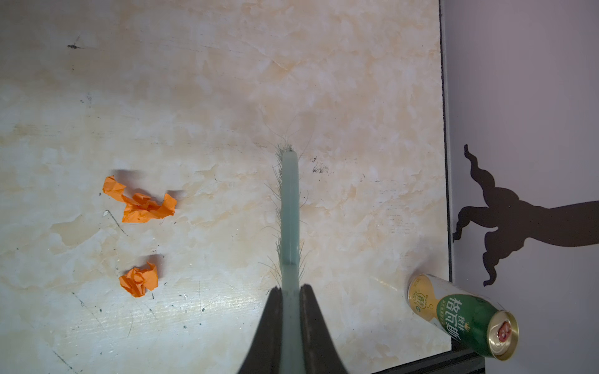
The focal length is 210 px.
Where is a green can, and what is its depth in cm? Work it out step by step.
Pixel: (477, 323)
Opposite edges: (451, 335), (474, 294)
Size in the image = sqrt((474 - 451)**2 + (335 - 294)**2) = 47 px
Actual size ~ 5.9 cm
Distance from the camera = focal length * actual size / size in the image = 210 * 5.9 / 47 = 26.4 cm
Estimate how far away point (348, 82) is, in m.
0.343
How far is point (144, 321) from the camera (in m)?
0.241
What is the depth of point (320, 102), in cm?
32.5
